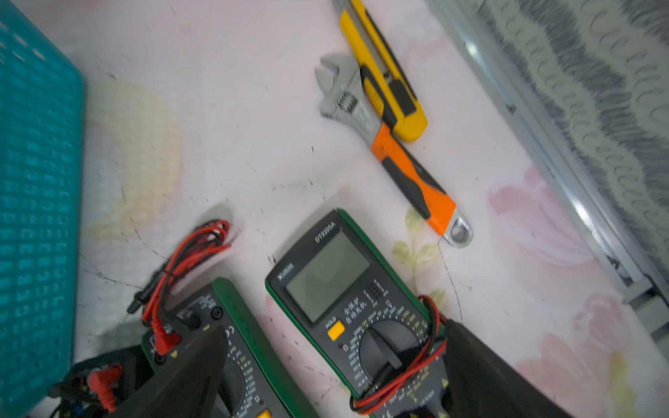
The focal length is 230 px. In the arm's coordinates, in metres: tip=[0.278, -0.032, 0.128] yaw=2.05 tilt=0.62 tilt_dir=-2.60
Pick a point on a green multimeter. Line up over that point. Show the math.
Green multimeter: pixel (326, 278)
Spot straight below the gripper: (337, 290)
Gap right in the image ~ -0.009 m
Gap up in the image ~ 0.009 m
Image right, in the arm's axes = (cos(yaw), sin(yaw)) = (cos(2.05), sin(2.05)) = (-0.461, 0.887)
Image up, in the arm's axes = (-sin(yaw), cos(yaw)) = (-0.887, -0.461)
Move = gap right * image right + gap up * image up = -0.009 * (-0.461, 0.887) + 0.009 * (-0.887, -0.461) = (-0.004, -0.012) m
New position = tip + move = (0.278, -0.032) + (-0.004, -0.012) = (0.274, -0.044) m
Length of the move = sqrt((-0.004)**2 + (-0.012)**2) = 0.013 m
Lined up already (within 0.02 m)? 0.013 < 0.02, so yes
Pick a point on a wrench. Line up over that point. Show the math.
Wrench: pixel (398, 152)
Spot straight below the gripper: (337, 290)
Gap right in the image ~ 0.052 m
Gap up in the image ~ 0.108 m
Image right, in the arm's axes = (cos(yaw), sin(yaw)) = (cos(2.05), sin(2.05)) = (-0.461, 0.887)
Image up, in the arm's axes = (-sin(yaw), cos(yaw)) = (-0.887, -0.461)
Move = gap right * image right + gap up * image up = 0.052 * (-0.461, 0.887) + 0.108 * (-0.887, -0.461) = (-0.120, -0.004) m
New position = tip + move = (0.278, -0.032) + (-0.120, -0.004) = (0.158, -0.036) m
Length of the move = sqrt((-0.120)**2 + (-0.004)**2) = 0.120 m
Lined up already (within 0.02 m)? 0.120 >= 0.02, so no
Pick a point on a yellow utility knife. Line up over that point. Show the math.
Yellow utility knife: pixel (383, 72)
Spot straight below the gripper: (337, 290)
Gap right in the image ~ 0.041 m
Gap up in the image ~ 0.178 m
Image right, in the arm's axes = (cos(yaw), sin(yaw)) = (cos(2.05), sin(2.05)) = (-0.461, 0.887)
Image up, in the arm's axes = (-sin(yaw), cos(yaw)) = (-0.887, -0.461)
Move = gap right * image right + gap up * image up = 0.041 * (-0.461, 0.887) + 0.178 * (-0.887, -0.461) = (-0.177, -0.046) m
New position = tip + move = (0.278, -0.032) + (-0.177, -0.046) = (0.101, -0.078) m
Length of the move = sqrt((-0.177)**2 + (-0.046)**2) = 0.183 m
Lined up already (within 0.02 m)? 0.183 >= 0.02, so no
